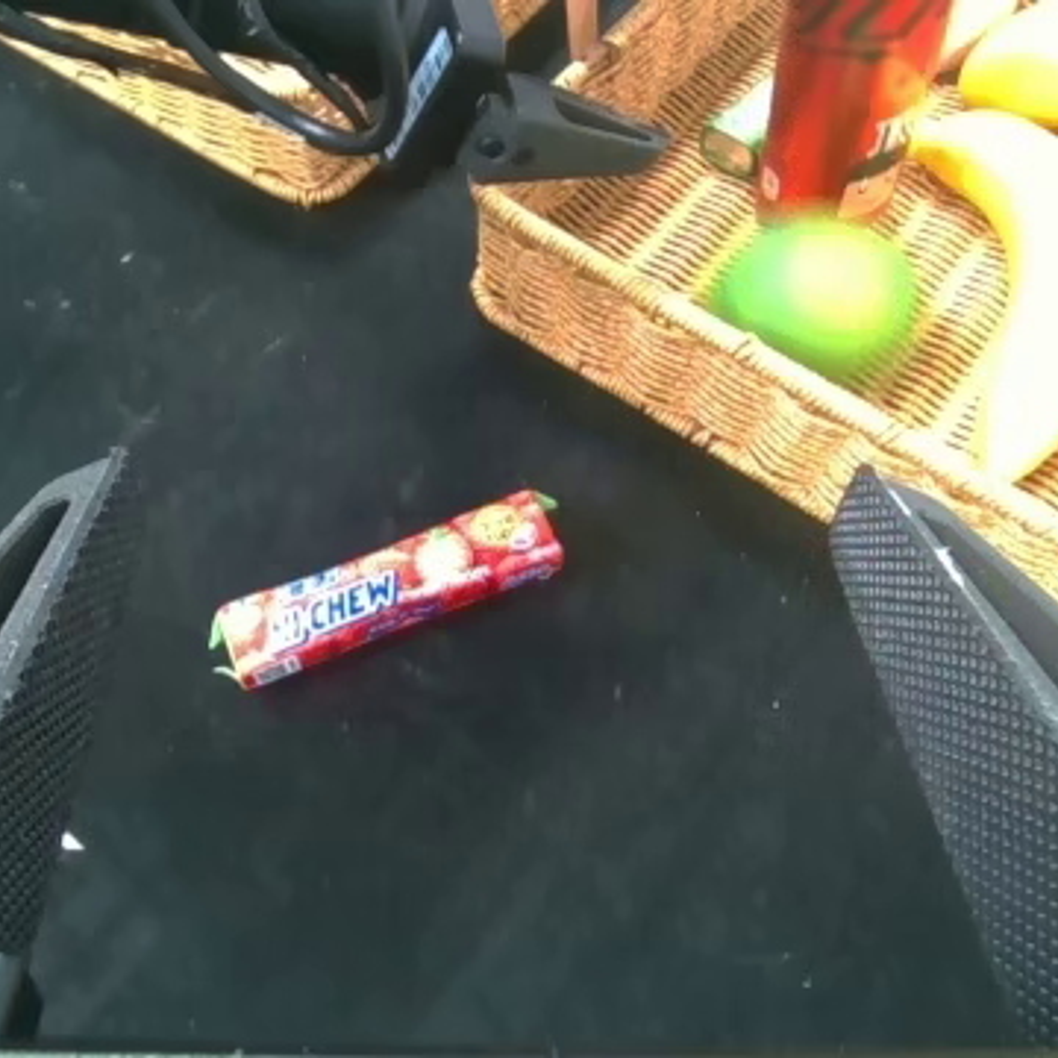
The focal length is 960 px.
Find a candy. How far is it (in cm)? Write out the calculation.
Pixel: (289, 627)
Edges: (229, 650), (551, 528)
Size in the image = sqrt((551 - 229)^2 + (650 - 528)^2) = 344 px
Actual size: about 12.5 cm
Distance from the camera = focal length * actual size / size in the image = 960 * 12.5 / 344 = 34.9 cm
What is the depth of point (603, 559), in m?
0.368
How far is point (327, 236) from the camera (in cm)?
45.5
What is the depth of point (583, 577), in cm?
36.6
